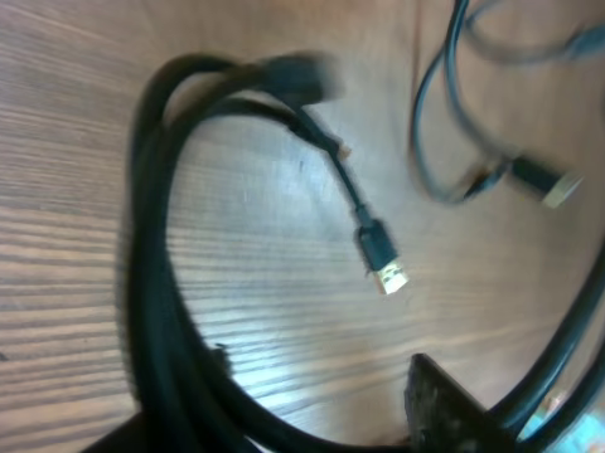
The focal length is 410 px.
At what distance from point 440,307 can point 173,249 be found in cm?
29.2

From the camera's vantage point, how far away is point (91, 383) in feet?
0.695

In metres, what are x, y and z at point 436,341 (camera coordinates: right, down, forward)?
(0.143, 0.122, 0.425)

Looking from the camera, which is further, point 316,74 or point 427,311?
point 427,311

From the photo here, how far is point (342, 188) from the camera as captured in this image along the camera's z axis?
280 mm

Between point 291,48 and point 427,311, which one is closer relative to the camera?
point 291,48

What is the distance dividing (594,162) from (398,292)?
17.27 inches

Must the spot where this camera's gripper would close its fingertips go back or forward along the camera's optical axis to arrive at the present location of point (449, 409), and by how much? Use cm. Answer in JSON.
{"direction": "back", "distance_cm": 2.9}

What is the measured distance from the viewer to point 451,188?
362 mm

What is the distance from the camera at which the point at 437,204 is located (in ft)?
1.171

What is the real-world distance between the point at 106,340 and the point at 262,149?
0.130m

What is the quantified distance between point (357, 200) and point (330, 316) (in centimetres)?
9.1

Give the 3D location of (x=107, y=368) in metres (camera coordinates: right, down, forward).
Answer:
(-0.100, 0.073, 0.215)

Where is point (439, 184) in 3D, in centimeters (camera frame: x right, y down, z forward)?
(11.9, -3.7, 35.0)

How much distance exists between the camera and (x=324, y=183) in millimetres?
269

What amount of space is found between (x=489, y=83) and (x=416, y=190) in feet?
0.410

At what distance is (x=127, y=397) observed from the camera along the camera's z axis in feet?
0.742

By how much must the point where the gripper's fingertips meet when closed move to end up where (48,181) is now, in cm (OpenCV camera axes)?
(-11.1, -5.3, 8.1)

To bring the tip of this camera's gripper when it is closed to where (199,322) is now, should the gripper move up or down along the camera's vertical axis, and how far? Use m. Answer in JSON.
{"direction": "down", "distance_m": 0.022}

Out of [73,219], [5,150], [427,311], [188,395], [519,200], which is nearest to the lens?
[188,395]

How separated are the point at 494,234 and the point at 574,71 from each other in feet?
0.709

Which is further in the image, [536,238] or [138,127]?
[536,238]

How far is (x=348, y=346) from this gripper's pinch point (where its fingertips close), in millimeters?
250

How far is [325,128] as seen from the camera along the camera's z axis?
0.258m

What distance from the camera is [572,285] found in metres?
0.674

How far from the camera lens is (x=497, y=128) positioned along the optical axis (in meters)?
0.383

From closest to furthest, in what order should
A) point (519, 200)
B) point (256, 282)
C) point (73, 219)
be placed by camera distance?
point (73, 219) → point (256, 282) → point (519, 200)
